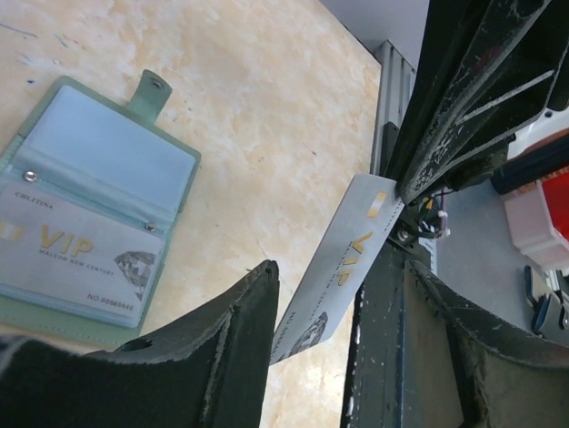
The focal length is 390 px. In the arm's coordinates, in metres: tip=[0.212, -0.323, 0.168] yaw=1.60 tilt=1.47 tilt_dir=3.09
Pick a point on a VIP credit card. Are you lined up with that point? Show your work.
VIP credit card: pixel (48, 254)
Spot straight below the gripper: (328, 275)
Error right in the picture ≈ -0.088 m
Error up in the picture ≈ 0.033 m
Picture right, in the arm's axes = (cos(yaw), sin(yaw)) = (cos(1.60), sin(1.60)) = (-0.029, 1.000)
Picture up, in the arm's axes = (-sin(yaw), cos(yaw)) = (-1.000, -0.029)
Move = error right * picture right + error up * picture up = -0.088 * (-0.029, 1.000) + 0.033 * (-1.000, -0.029) = (-0.030, -0.089) m
Target = tip + move = (0.212, -0.323) + (-0.030, -0.089) = (0.182, -0.412) m
Length of the move = sqrt((-0.030)^2 + (-0.089)^2) = 0.094 m
Lined up (within 0.02 m)? 0.094 >= 0.02, so no
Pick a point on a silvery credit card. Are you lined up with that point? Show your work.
Silvery credit card: pixel (369, 208)
Spot straight below the gripper: (328, 275)
Error right in the picture ≈ 0.003 m
Error up in the picture ≈ 0.021 m
Picture right, in the arm's axes = (cos(yaw), sin(yaw)) = (cos(1.60), sin(1.60)) = (-0.029, 1.000)
Picture up, in the arm's axes = (-sin(yaw), cos(yaw)) = (-1.000, -0.029)
Move = error right * picture right + error up * picture up = 0.003 * (-0.029, 1.000) + 0.021 * (-1.000, -0.029) = (-0.021, 0.002) m
Target = tip + move = (0.212, -0.323) + (-0.021, 0.002) = (0.191, -0.321) m
Length of the move = sqrt((-0.021)^2 + 0.002^2) = 0.021 m
Lined up (within 0.02 m)? 0.021 >= 0.02, so no
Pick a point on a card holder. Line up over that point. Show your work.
Card holder: pixel (62, 228)
Spot straight below the gripper: (328, 275)
Error right in the picture ≈ -0.088 m
Error up in the picture ≈ 0.050 m
Picture right, in the arm's axes = (cos(yaw), sin(yaw)) = (cos(1.60), sin(1.60)) = (-0.029, 1.000)
Picture up, in the arm's axes = (-sin(yaw), cos(yaw)) = (-1.000, -0.029)
Move = error right * picture right + error up * picture up = -0.088 * (-0.029, 1.000) + 0.050 * (-1.000, -0.029) = (-0.047, -0.089) m
Target = tip + move = (0.212, -0.323) + (-0.047, -0.089) = (0.165, -0.412) m
Length of the move = sqrt((-0.047)^2 + (-0.089)^2) = 0.101 m
Lined up to begin with (within 0.02 m)? 0.101 >= 0.02, so no
